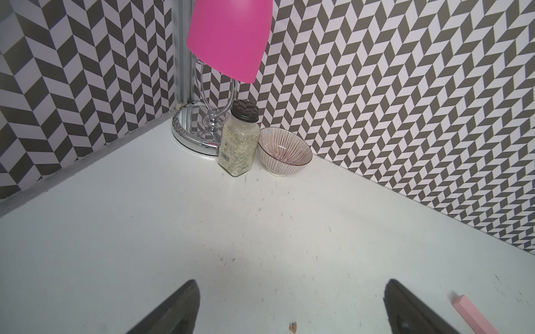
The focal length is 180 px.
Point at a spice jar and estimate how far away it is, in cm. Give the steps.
Position in the image: (240, 135)
Edges: (221, 135), (257, 140)
Size in the image = √((257 - 221)² + (140 - 135)²) = 36 px
True size ≈ 5.8 cm
Distance = focal length × true size / size in the image = 180 × 5.8 / 36 = 29.0 cm
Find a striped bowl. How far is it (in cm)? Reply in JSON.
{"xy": [285, 151], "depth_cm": 41.3}
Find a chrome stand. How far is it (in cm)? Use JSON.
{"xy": [197, 121], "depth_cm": 39.0}
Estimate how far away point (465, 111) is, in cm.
42.7
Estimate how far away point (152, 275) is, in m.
0.20
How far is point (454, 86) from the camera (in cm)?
40.2
